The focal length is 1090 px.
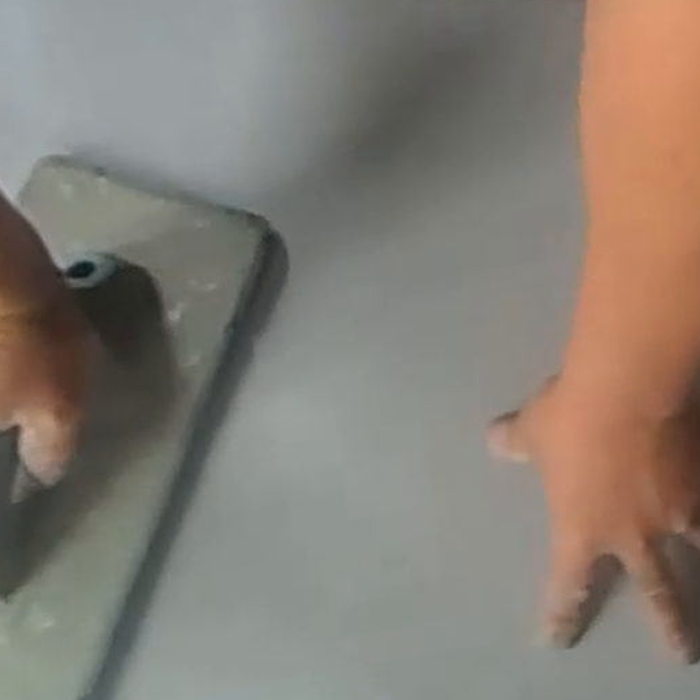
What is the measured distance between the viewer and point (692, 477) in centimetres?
48.2

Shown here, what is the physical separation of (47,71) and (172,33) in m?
0.075

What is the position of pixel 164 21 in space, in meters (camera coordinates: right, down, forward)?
(-0.107, -0.196, 0.679)

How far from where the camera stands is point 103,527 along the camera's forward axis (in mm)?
590

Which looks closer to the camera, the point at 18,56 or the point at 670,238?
the point at 670,238

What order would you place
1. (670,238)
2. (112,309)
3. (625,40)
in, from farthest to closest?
(112,309), (670,238), (625,40)

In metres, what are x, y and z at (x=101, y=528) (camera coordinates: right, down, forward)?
(-0.126, 0.092, 0.590)

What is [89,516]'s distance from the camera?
594 mm

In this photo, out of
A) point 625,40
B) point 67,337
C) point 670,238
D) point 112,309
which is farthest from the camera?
point 112,309

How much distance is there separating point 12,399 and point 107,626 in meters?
0.136

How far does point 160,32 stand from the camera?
67.7 centimetres

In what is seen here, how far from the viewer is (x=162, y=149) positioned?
65.8 centimetres

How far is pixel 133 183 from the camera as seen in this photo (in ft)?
2.131

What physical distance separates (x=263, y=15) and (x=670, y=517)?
0.393 meters

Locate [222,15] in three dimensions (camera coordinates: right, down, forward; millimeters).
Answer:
(-74, -201, 680)

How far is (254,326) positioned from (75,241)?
0.380 ft

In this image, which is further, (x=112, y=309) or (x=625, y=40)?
(x=112, y=309)

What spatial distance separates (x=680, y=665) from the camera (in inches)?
20.54

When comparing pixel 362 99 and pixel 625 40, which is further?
pixel 362 99

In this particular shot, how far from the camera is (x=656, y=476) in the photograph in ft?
1.546

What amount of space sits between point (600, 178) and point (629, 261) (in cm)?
3.1

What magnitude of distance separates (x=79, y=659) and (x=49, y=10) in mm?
372

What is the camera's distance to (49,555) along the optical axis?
0.592 metres
